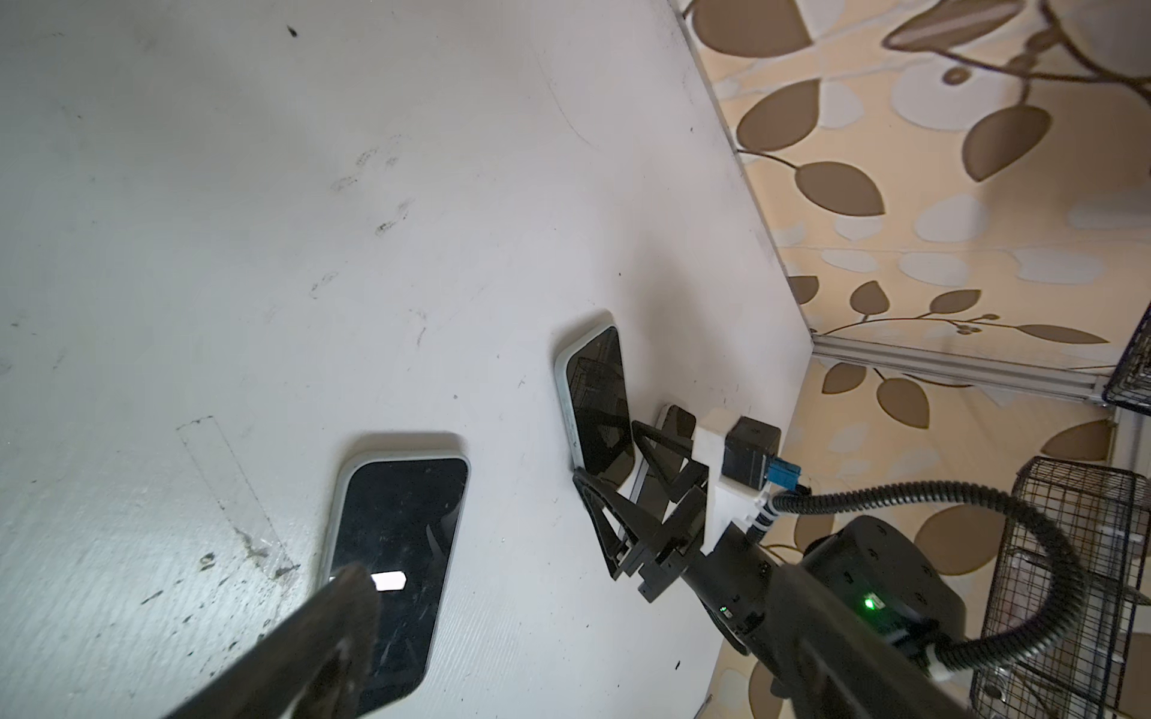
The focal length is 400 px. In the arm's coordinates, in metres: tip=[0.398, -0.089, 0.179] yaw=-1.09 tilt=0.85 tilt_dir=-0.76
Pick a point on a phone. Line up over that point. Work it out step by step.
Phone: pixel (589, 365)
Spot straight below the gripper: (332, 417)
Gap right in the image ≈ 0.179 m
Gap up in the image ≈ -0.003 m
Image right, in the arm's axes = (cos(yaw), sin(yaw)) = (cos(-1.09), sin(-1.09)) = (0.462, -0.887)
Image up, in the arm's axes = (-sin(yaw), cos(yaw)) = (0.887, 0.462)
Move = gap right × image right + gap up × image up = 0.179 × (0.462, -0.887) + (-0.003) × (0.887, 0.462) = (0.080, -0.160) m
New position = tip + move = (0.398, -0.089) + (0.080, -0.160) = (0.478, -0.249) m
Length of the move = √(0.080² + (-0.160)²) = 0.179 m
Lined up already (within 0.02 m)? 0.179 ≥ 0.02, so no
